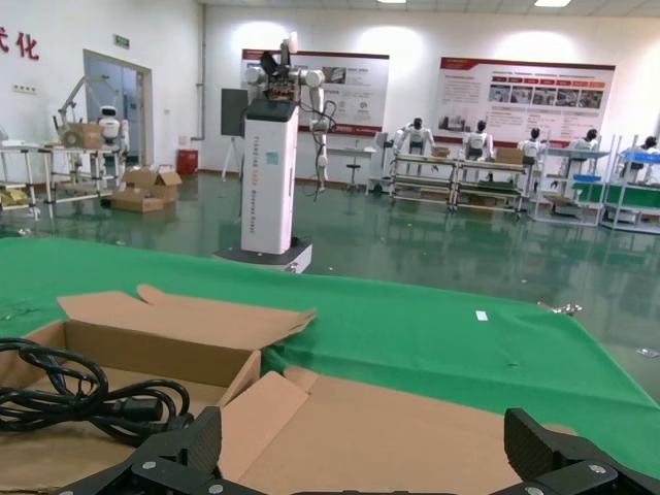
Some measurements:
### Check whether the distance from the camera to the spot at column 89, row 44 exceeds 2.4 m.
Yep

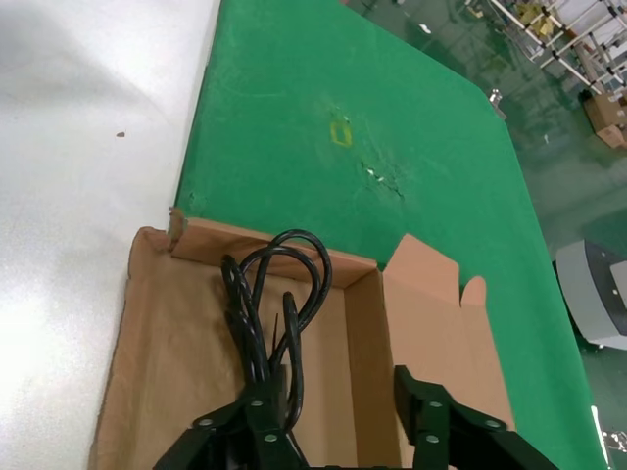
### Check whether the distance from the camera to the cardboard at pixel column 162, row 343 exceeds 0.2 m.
Yep

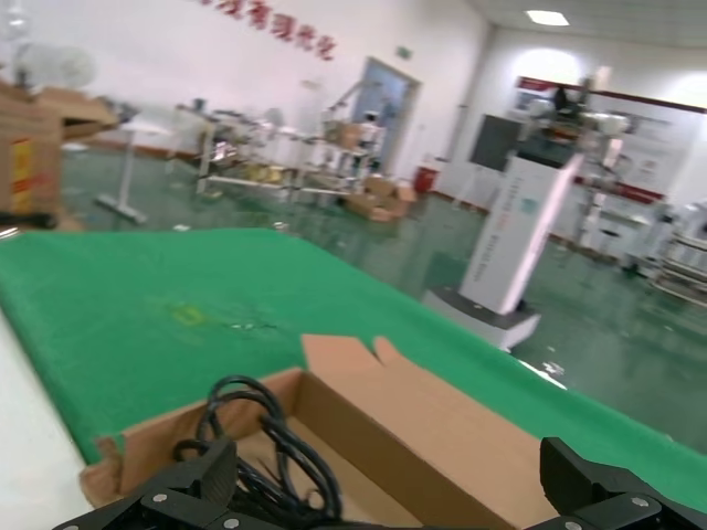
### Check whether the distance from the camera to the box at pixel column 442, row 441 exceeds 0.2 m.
Yep

